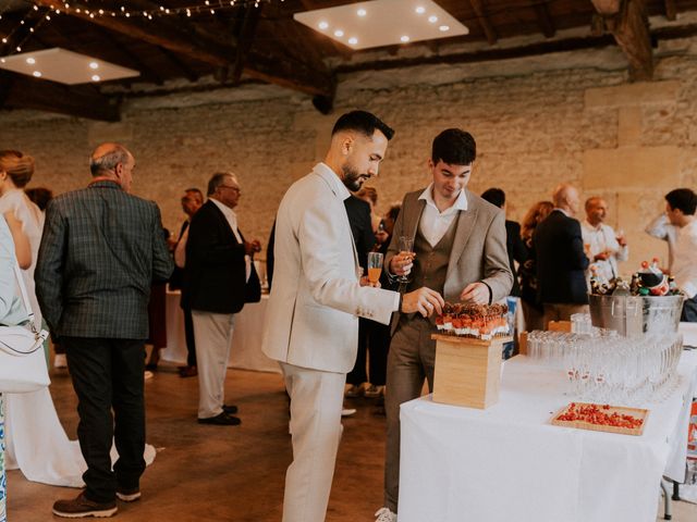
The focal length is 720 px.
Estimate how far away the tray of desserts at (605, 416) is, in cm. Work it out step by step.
Endpoints: (554, 413), (645, 423)
Physical span ≈ 26.2 cm
Apparent span = √((645 - 554)² + (423 - 413)²) = 92 px
Depth = focal length · physical span / apparent span = 720 · 26.2 / 92 = 205.0 cm
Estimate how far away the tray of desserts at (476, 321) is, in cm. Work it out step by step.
Endpoints: (435, 321), (508, 321)
Physical span ≈ 22.5 cm
Apparent span = 508 - 435 = 73 px
Depth = focal length · physical span / apparent span = 720 · 22.5 / 73 = 221.9 cm
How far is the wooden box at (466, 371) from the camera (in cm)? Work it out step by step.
Endpoints: (433, 371), (502, 371)
Physical span ≈ 21.1 cm
Apparent span = 502 - 433 = 69 px
Depth = focal length · physical span / apparent span = 720 · 21.1 / 69 = 220.2 cm
